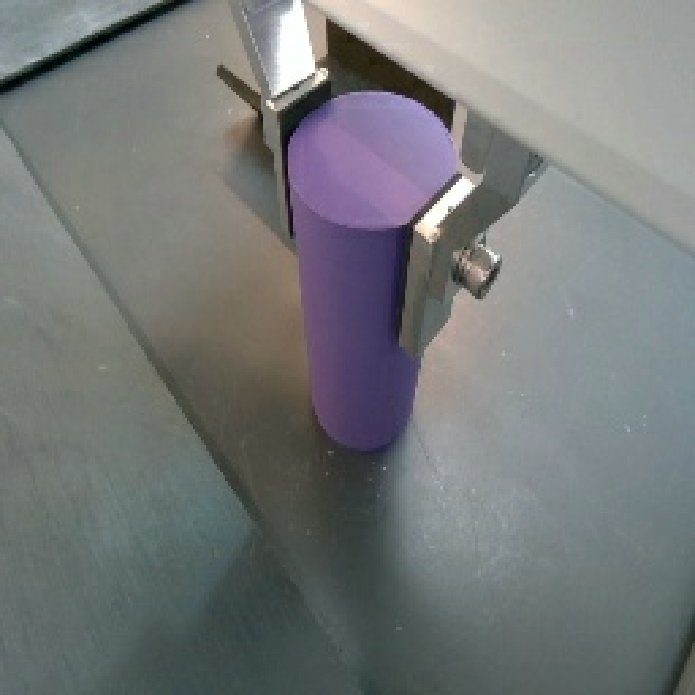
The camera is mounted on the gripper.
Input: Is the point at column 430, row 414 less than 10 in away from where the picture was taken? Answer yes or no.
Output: Yes.
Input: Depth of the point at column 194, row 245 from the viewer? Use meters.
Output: 0.255 m, roughly.
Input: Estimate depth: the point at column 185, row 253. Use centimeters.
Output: Around 25.3 cm.
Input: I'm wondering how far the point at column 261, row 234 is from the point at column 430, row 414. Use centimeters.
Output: That's roughly 13.1 cm.
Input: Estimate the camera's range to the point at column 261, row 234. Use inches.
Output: Looks like 10.1 in.
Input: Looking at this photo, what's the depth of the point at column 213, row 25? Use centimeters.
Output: Approximately 38.4 cm.
